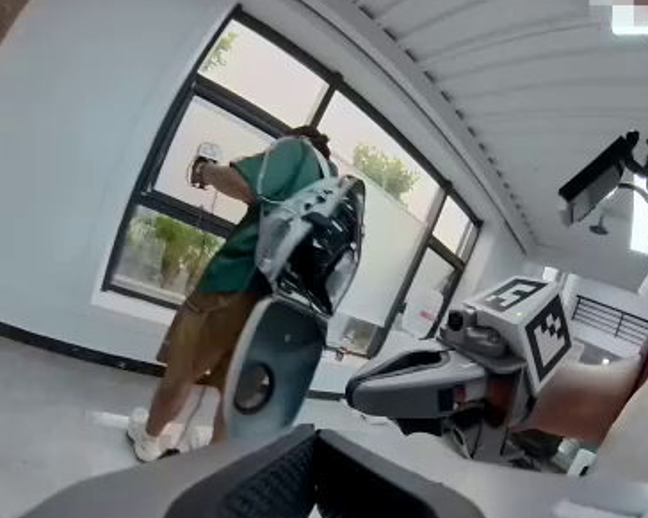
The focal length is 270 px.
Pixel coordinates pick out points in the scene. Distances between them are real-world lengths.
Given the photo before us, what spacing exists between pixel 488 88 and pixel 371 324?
254.3 centimetres

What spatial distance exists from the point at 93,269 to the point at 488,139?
3.561m

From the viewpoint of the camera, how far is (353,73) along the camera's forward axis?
216.3 cm

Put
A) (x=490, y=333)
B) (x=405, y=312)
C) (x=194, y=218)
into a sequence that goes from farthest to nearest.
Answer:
1. (x=405, y=312)
2. (x=194, y=218)
3. (x=490, y=333)

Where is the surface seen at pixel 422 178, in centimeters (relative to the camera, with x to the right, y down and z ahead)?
(111.6, -92.8, 296.1)

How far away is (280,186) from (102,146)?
115.3 cm

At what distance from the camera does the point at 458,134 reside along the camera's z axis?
246.6 centimetres

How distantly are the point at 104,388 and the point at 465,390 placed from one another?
1866mm

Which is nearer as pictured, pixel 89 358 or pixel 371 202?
pixel 89 358

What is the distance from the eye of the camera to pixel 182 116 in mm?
1590

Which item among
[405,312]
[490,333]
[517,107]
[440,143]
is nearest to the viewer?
[490,333]

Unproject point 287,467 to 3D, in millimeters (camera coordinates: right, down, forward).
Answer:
(-12, 69, 73)

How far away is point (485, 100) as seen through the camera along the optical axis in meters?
2.102

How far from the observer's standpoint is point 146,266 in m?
1.608

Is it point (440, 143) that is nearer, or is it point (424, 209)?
point (440, 143)

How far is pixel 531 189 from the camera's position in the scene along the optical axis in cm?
285.0

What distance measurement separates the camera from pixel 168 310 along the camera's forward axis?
66.51 inches

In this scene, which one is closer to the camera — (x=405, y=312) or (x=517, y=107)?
(x=517, y=107)

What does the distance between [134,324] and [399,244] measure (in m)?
2.532

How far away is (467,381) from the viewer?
0.549ft

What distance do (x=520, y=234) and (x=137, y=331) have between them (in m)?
4.736

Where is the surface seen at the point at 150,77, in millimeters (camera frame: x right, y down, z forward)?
(-984, -1092, 1273)

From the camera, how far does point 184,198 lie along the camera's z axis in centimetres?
170.6
